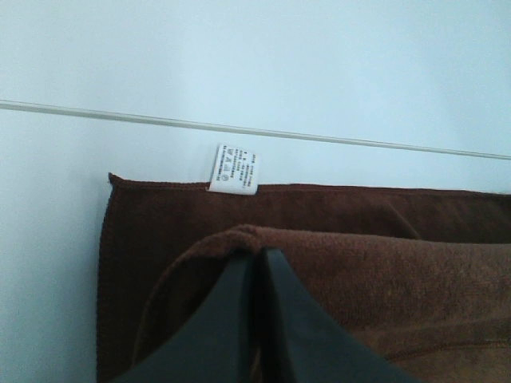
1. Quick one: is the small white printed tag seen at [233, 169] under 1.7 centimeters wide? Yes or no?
no
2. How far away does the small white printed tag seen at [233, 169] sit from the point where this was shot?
around 0.232 meters
